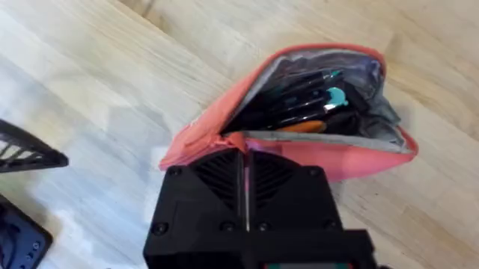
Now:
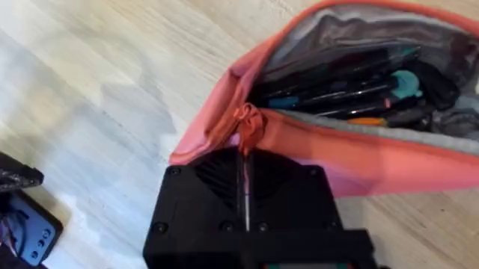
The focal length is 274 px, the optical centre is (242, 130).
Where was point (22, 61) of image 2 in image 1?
[29, 88]
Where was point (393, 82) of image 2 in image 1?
[327, 96]
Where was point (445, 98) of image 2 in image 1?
[362, 103]
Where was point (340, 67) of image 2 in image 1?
[289, 84]
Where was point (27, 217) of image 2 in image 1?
[18, 231]
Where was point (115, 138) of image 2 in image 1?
[109, 151]
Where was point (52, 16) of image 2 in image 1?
[61, 52]
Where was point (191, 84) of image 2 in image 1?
[177, 103]
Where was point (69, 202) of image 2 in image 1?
[61, 213]
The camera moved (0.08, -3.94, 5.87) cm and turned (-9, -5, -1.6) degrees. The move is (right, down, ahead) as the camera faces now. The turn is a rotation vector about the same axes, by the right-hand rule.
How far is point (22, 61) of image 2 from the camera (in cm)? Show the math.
Match in image 1: (29, 88)
Lens distortion: small
Without the rotation = (29, 88) rotated by (9, 5, 1.6) degrees = (60, 41)
Shift in x = 60 - 22 = 38 px
Pixels from centre = 60 - 242 = -182 px
Depth = (focal length · move right - pixels from centre · move ahead) / shift = (274 · 0.08 - (-182) · 5.87) / 38 = (21.92 - (-1068.34)) / 38 = 1090.26 / 38 = 28.7 cm
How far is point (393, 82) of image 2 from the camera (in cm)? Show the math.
Match in image 1: (327, 96)
Lens distortion: small
Without the rotation = (327, 96) rotated by (9, 5, 1.6) degrees = (359, 52)
Shift in x = 359 - 393 = -34 px
Pixels from centre = 359 - 242 = 117 px
Depth = (focal length · move right - pixels from centre · move ahead) / shift = (274 · 0.08 - 117 · 5.87) / (-34) = (21.92 - 686.79) / (-34) = -664.87 / (-34) = 19.6 cm
